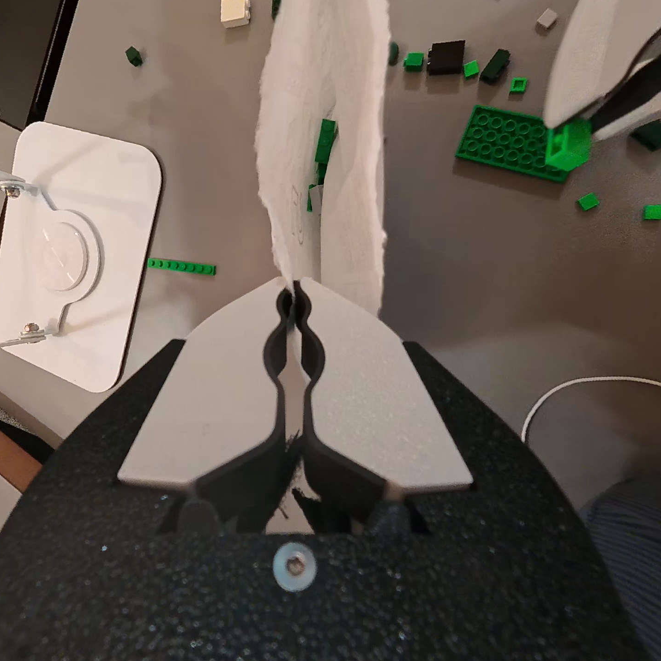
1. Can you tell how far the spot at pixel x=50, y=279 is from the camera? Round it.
About 31 cm.
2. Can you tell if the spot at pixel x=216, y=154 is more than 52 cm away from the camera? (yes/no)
No.
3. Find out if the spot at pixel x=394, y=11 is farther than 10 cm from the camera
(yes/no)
Yes.
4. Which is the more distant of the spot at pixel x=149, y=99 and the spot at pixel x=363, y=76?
The spot at pixel x=149, y=99.
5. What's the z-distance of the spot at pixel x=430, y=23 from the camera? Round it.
About 24 cm.
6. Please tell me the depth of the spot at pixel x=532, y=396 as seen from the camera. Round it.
About 26 cm.
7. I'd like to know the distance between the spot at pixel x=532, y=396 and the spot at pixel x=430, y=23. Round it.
About 25 cm.
